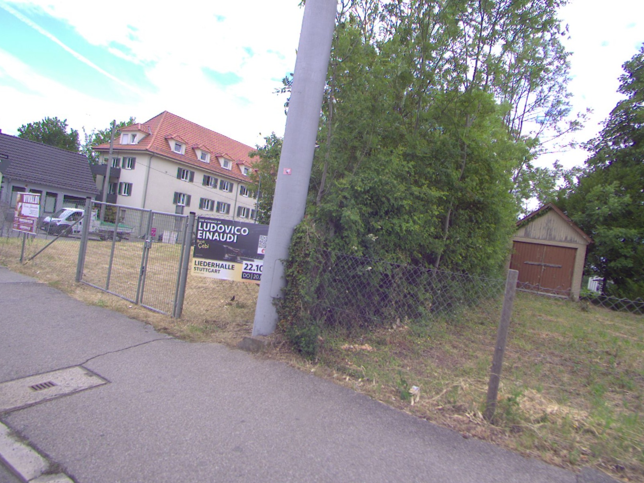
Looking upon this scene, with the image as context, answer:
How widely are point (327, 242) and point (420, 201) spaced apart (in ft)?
7.23

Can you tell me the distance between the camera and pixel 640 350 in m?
6.99

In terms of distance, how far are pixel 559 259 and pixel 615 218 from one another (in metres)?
2.50

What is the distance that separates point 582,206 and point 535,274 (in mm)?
3293

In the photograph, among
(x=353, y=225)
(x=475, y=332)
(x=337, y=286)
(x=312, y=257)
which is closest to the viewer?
(x=312, y=257)

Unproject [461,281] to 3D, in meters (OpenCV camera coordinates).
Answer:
(3.04, 0.84, 8.55)

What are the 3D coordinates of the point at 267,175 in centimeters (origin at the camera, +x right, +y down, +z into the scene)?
(-513, -602, 3815)

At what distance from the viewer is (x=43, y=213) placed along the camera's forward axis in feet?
28.5

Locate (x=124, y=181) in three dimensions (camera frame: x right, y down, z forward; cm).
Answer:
(-2248, -658, 4625)

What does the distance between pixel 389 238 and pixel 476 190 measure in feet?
8.60

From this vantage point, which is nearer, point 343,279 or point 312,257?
point 312,257

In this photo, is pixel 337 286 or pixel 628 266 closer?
pixel 337 286

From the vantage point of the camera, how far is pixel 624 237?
14.6 m

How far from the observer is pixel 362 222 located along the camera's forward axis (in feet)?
17.6

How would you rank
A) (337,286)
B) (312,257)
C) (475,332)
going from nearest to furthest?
(312,257) → (337,286) → (475,332)

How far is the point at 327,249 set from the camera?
16.9ft

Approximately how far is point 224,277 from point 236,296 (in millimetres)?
2590

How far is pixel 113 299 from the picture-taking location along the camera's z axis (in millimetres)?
6731

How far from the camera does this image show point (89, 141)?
55906mm

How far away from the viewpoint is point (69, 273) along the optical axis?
29.0ft

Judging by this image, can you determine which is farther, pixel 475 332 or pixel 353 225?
pixel 475 332

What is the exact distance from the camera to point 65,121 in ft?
150

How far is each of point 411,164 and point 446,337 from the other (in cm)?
270
